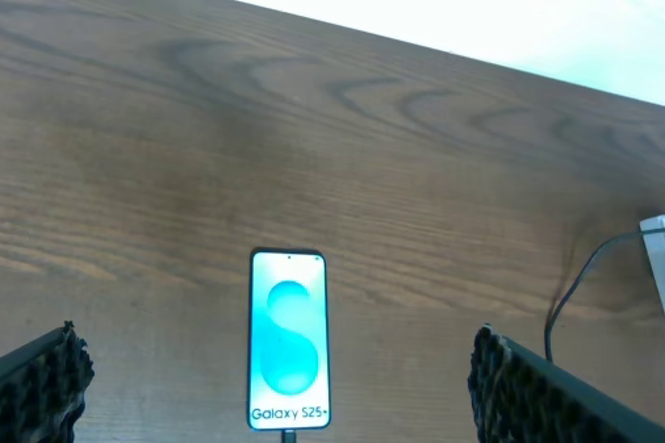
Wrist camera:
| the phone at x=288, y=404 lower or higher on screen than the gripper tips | lower |
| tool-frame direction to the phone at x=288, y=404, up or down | down |
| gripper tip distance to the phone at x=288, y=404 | 12.5 inches |
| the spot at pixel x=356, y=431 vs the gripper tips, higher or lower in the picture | lower |
